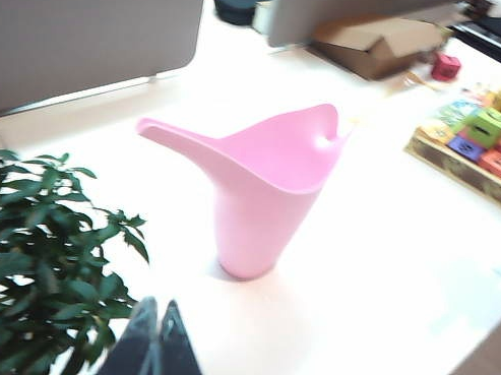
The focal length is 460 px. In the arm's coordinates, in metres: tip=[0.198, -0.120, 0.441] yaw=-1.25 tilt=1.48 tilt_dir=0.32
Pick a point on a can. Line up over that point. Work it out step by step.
Can: pixel (262, 193)
Going straight down, the gripper lands: below the image
Error right in the image ≈ 0.084 m
Error up in the image ≈ 0.297 m
Image right, in the arm's axes = (cos(yaw), sin(yaw)) = (cos(-1.25), sin(-1.25)) = (0.315, -0.949)
Image up, in the arm's axes = (-sin(yaw), cos(yaw)) = (0.949, 0.315)
Move = error right · image right + error up · image up = 0.084 · (0.315, -0.949) + 0.297 · (0.949, 0.315) = (0.308, 0.014) m
Target = tip + move = (0.198, -0.120) + (0.308, 0.014) = (0.506, -0.106) m
Distance to move = √(0.308² + 0.014²) = 0.308 m
Lined up before moving (within 0.02 m)? 0.308 ≥ 0.02, so no
